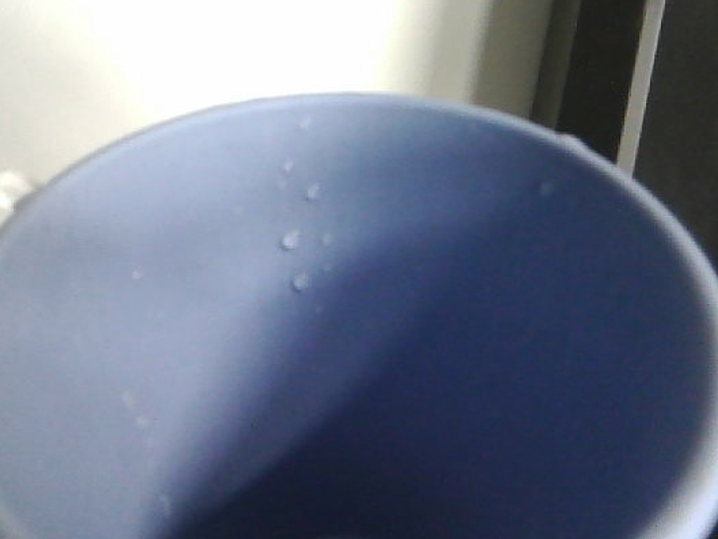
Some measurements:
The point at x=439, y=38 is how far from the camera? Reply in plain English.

Seen from the camera, the point at x=439, y=38 lies at a depth of 31.9 centimetres.

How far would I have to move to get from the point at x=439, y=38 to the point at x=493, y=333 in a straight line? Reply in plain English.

The real-world distance between the point at x=439, y=38 and the point at x=493, y=333 is approximately 23.5 centimetres.

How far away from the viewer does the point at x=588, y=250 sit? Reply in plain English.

Relative to the camera, the point at x=588, y=250 sits at a depth of 10.1 centimetres.

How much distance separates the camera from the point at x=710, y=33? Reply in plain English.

The point at x=710, y=33 lies at roughly 28.0 centimetres from the camera.

